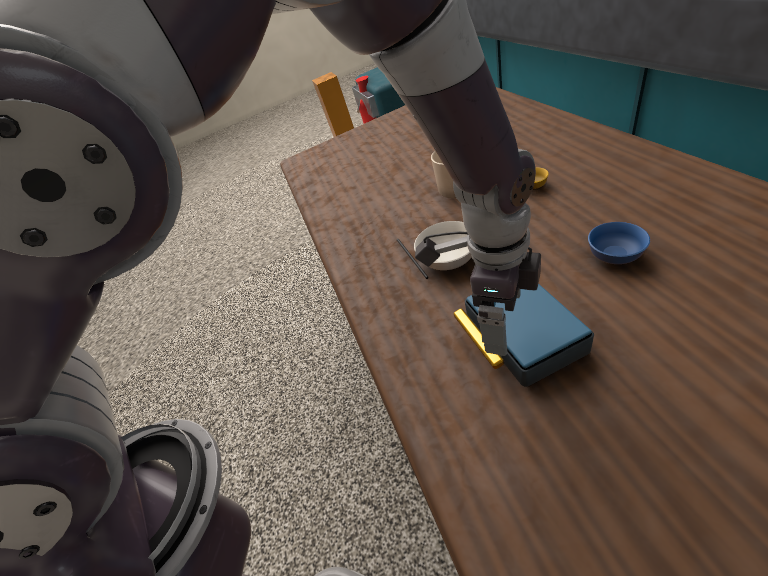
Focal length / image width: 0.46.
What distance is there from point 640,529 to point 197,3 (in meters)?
0.62

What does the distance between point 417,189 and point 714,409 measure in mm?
819

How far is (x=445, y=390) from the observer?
0.63 meters

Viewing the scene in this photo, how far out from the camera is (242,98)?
189.00 inches

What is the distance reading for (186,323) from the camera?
7.442ft

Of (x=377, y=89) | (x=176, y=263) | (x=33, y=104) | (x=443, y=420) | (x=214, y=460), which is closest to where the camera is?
(x=33, y=104)

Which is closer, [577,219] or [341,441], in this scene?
[577,219]

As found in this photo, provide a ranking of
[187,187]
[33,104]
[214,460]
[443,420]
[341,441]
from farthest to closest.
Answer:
[187,187], [341,441], [443,420], [214,460], [33,104]

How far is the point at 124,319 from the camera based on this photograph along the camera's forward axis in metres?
2.48

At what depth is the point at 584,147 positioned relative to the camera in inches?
39.54

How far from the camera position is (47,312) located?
14.9cm

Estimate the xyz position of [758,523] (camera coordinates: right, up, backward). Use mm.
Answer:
(421, -265, -417)

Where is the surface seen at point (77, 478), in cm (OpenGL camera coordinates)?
(-14.9, -9.2, -18.0)

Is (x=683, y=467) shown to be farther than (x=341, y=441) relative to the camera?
No

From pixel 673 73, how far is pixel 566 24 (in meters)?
0.41

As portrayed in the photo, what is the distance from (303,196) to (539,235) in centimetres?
77.7

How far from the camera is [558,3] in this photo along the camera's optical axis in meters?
1.33

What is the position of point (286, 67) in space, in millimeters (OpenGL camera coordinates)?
(-1253, 2835, -4771)

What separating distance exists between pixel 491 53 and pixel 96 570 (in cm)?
235.8

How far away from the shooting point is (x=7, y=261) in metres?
0.13

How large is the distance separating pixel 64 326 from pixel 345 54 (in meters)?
5.71

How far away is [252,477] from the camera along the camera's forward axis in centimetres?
147.3

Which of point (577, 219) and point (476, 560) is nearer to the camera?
point (476, 560)
